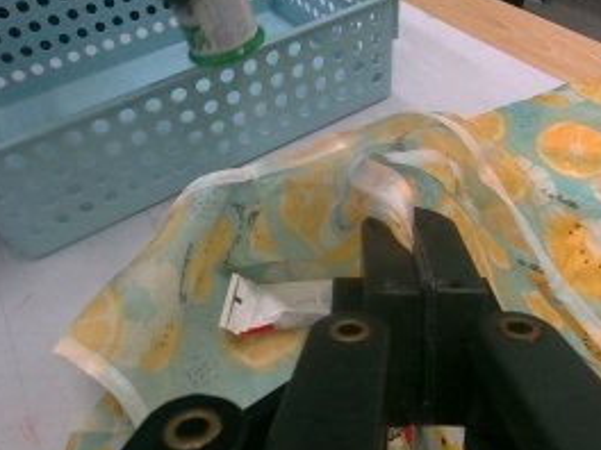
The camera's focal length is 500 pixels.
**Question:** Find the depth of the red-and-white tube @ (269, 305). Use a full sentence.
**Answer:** The picture puts the red-and-white tube @ (269, 305) at a depth of 25.1 centimetres.

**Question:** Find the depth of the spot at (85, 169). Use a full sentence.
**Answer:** The picture puts the spot at (85, 169) at a depth of 29.2 centimetres.

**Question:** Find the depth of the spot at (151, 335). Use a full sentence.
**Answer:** The picture puts the spot at (151, 335) at a depth of 22.2 centimetres.

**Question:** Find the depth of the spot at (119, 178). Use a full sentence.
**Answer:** The picture puts the spot at (119, 178) at a depth of 30.6 centimetres.

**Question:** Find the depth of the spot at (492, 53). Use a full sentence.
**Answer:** The picture puts the spot at (492, 53) at a depth of 39.0 centimetres.

